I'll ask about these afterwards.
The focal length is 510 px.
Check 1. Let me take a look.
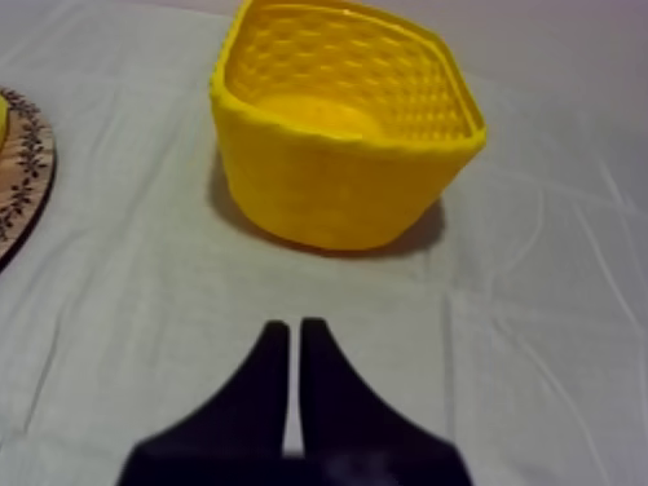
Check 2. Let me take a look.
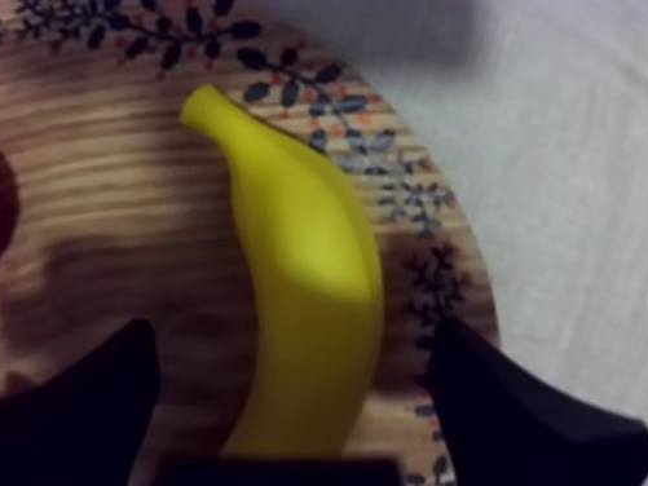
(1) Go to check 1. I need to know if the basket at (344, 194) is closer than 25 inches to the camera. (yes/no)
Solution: yes
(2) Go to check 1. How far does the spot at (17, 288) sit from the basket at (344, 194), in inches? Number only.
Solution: 8.6
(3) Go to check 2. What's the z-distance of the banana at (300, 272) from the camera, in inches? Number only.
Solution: 4.7
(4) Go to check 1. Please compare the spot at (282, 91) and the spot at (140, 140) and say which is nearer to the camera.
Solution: spot at (140, 140)
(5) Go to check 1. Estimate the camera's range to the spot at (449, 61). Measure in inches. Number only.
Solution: 15.6
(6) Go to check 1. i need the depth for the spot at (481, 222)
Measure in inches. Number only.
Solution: 16.3
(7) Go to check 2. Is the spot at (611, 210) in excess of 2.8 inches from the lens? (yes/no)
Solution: yes
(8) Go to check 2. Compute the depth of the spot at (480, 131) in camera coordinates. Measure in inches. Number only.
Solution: 6.2
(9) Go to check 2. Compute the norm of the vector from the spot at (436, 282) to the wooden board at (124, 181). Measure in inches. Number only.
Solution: 3.9
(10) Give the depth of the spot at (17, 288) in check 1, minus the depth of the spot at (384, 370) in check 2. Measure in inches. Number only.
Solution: 4.8
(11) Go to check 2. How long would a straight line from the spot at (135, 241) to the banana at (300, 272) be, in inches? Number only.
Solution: 2.3
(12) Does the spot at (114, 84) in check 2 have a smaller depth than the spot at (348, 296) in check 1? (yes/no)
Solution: yes
